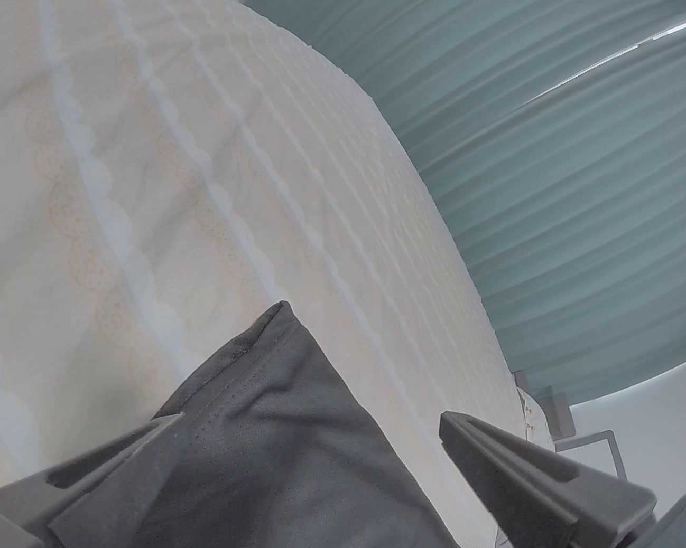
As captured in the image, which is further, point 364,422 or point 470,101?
point 470,101

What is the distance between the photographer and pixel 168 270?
121mm

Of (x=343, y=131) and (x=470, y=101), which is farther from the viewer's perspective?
(x=470, y=101)

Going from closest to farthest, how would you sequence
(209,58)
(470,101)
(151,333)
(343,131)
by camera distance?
(151,333) < (209,58) < (343,131) < (470,101)

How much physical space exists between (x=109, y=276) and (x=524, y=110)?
5.123 ft

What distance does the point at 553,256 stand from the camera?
1197 millimetres

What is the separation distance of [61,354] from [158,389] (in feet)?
0.142

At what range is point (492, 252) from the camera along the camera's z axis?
52.03 inches

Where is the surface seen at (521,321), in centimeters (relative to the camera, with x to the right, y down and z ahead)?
(97.5, 24.9, 135.2)

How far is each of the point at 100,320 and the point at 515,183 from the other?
1.510m

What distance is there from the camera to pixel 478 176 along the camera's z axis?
1.247m

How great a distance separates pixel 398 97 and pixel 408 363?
4.640 feet

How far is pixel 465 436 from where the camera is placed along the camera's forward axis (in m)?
0.071

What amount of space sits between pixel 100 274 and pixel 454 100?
1.517 m

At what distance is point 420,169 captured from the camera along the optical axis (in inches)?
52.87

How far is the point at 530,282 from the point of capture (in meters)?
1.280

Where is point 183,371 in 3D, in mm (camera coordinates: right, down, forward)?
(-73, 45, 109)

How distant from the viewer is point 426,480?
235 millimetres

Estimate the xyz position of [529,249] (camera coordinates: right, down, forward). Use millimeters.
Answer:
(932, -127, 1240)

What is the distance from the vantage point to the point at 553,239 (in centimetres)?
117.8

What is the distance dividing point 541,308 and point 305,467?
1576 mm

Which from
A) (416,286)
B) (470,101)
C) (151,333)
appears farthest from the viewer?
(470,101)

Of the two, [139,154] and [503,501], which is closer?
[503,501]
